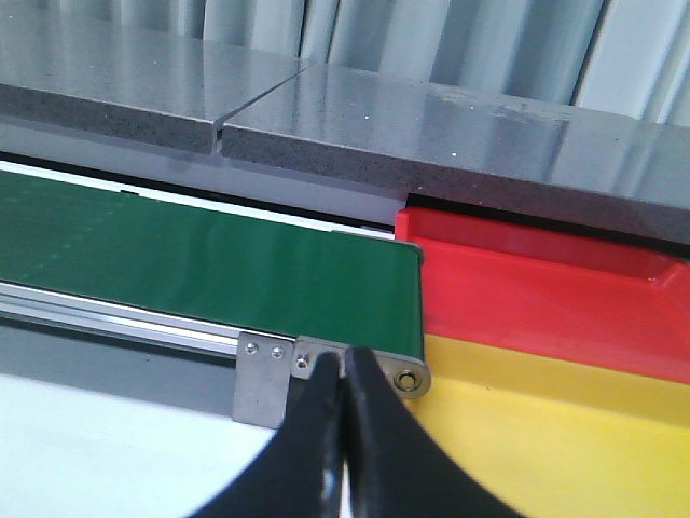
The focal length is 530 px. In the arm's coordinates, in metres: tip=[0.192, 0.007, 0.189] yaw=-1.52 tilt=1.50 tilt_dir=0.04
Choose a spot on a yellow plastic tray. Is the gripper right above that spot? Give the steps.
Yellow plastic tray: pixel (564, 437)
Going straight down, the gripper lands: below the image
Error right in the image ≈ 0.170 m
Error up in the image ≈ 0.185 m
Image right, in the arm's axes = (cos(yaw), sin(yaw)) = (cos(-1.52), sin(-1.52)) = (0.051, -0.999)
Image up, in the arm's axes = (-sin(yaw), cos(yaw)) = (0.999, 0.051)
Move = error right * image right + error up * image up = 0.170 * (0.051, -0.999) + 0.185 * (0.999, 0.051) = (0.193, -0.160) m
Target = tip + move = (0.192, 0.007) + (0.193, -0.160) = (0.385, -0.153) m
Distance to move = sqrt(0.193^2 + (-0.160)^2) = 0.251 m
Lined up (within 0.02 m)? 0.251 >= 0.02, so no
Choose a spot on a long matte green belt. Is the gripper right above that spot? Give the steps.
Long matte green belt: pixel (76, 240)
Going straight down, the gripper lands: below the image
Error right in the image ≈ -0.178 m
Error up in the image ≈ 0.245 m
Image right, in the arm's axes = (cos(yaw), sin(yaw)) = (cos(-1.52), sin(-1.52)) = (0.051, -0.999)
Image up, in the arm's axes = (-sin(yaw), cos(yaw)) = (0.999, 0.051)
Move = error right * image right + error up * image up = -0.178 * (0.051, -0.999) + 0.245 * (0.999, 0.051) = (0.236, 0.190) m
Target = tip + move = (0.192, 0.007) + (0.236, 0.190) = (0.428, 0.197) m
Distance to move = sqrt(0.236^2 + 0.190^2) = 0.303 m
Lined up (within 0.02 m)? 0.303 >= 0.02, so no
